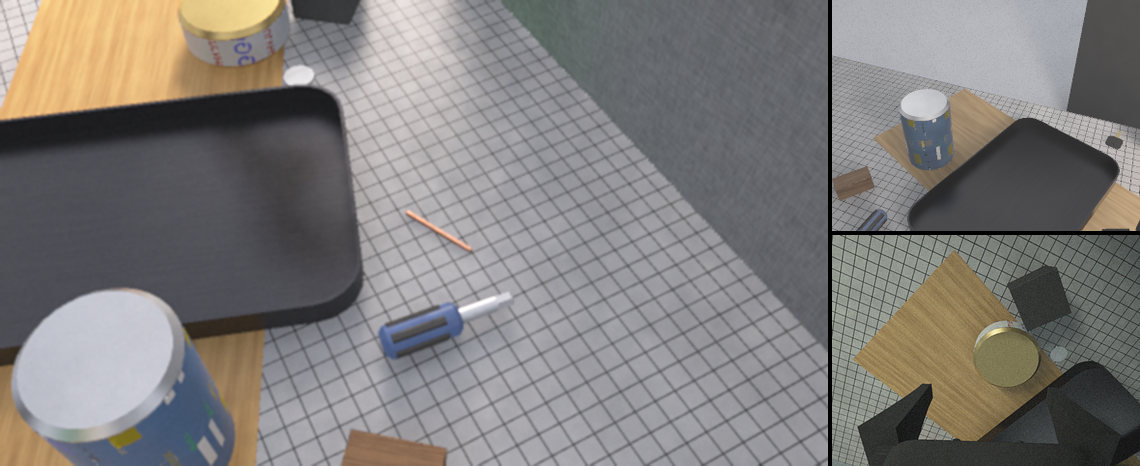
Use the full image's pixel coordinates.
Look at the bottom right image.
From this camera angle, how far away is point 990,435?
13.12 inches

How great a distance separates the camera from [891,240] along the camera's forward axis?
22.5 cm

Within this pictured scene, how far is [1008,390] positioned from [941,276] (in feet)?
0.615

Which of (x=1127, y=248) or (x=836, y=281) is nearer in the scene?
(x=1127, y=248)

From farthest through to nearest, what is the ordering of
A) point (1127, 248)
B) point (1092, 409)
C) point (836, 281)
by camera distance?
point (1092, 409)
point (836, 281)
point (1127, 248)

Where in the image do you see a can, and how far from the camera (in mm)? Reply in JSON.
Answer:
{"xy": [1006, 354], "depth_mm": 242}

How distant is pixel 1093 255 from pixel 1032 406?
0.695 ft

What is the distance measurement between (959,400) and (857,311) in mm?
190

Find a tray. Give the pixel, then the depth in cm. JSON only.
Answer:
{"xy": [1093, 399], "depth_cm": 30.5}

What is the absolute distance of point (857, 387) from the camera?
0.316 meters

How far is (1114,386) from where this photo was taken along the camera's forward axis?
0.964 ft

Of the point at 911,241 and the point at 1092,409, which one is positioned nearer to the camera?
the point at 911,241

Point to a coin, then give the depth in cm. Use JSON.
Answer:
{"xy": [1058, 353], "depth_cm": 27.6}

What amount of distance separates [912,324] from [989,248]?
0.452 feet

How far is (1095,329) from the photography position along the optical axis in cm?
26.1

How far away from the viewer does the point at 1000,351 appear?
0.790 ft

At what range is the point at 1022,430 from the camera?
33.8 cm

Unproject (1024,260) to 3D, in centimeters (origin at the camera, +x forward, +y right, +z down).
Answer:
(22.8, 4.4, -10.5)

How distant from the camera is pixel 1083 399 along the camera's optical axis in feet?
1.002

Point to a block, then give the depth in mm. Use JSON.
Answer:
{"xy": [1040, 297], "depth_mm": 198}

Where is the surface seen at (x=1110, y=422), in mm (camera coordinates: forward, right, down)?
(323, 202, 116)
